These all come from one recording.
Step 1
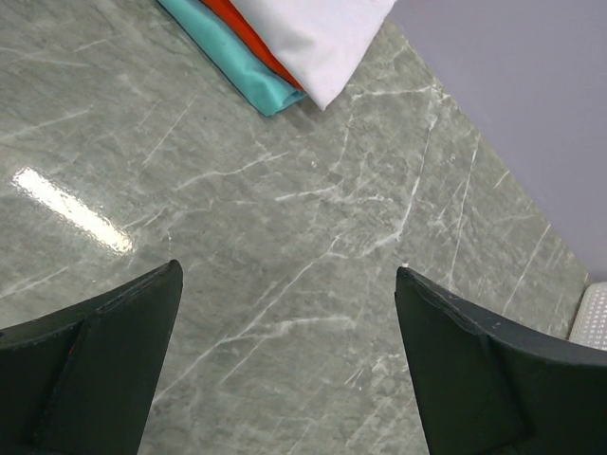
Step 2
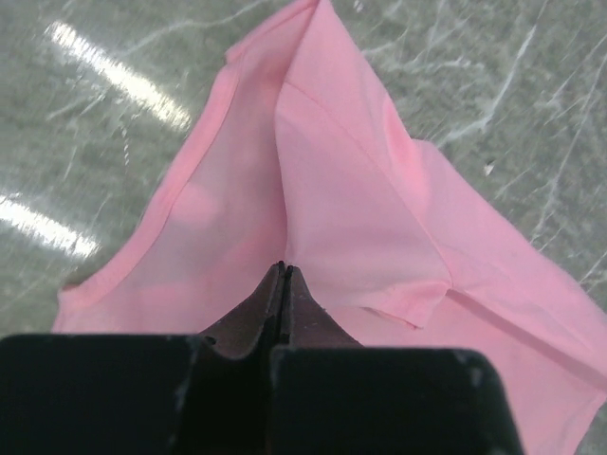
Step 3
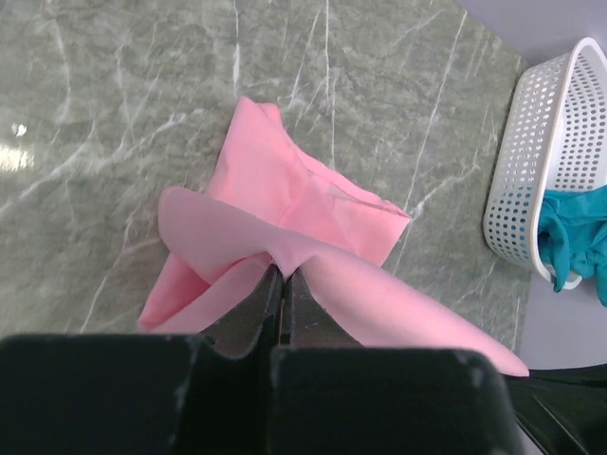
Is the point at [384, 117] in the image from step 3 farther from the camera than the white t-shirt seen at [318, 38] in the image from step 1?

yes

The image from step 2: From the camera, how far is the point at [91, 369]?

3.2 cm

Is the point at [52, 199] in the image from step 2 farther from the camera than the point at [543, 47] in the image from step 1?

no

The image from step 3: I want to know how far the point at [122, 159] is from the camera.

26.6 cm

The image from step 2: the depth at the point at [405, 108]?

28.5 cm

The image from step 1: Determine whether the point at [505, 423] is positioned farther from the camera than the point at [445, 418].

no

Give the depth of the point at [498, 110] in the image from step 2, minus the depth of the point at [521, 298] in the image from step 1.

-28.4 cm

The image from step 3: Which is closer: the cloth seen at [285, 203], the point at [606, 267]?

the cloth seen at [285, 203]

